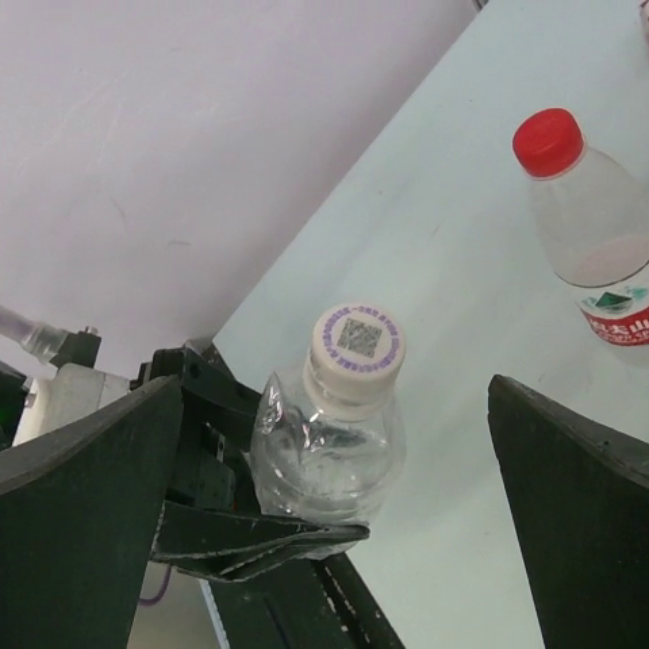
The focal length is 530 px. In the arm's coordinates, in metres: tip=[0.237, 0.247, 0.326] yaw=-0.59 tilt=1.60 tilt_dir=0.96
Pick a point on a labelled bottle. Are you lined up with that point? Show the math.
Labelled bottle: at (609, 257)
Where the gripper would land if it went straight down: (632, 605)
Gap right in the image ≈ 0.076 m (measured parallel to the ground, though from here the point appears left of the landing spot)
Gap up in the image ≈ 0.141 m
Image right, in the arm's axes = (cos(yaw), sin(yaw)) = (cos(-0.59), sin(-0.59)) = (0.831, -0.556)
Image up, in the arm's axes = (-sin(yaw), cos(yaw)) = (0.556, 0.831)
Move = gap right × image right + gap up × image up = 0.076 × (0.831, -0.556) + 0.141 × (0.556, 0.831) = (0.142, 0.075) m
Target = tip + move = (0.237, 0.247) + (0.142, 0.075) = (0.379, 0.322) m
Length of the move = √(0.142² + 0.075²) = 0.161 m
Lined up (within 0.02 m)? 0.161 ≥ 0.02, so no
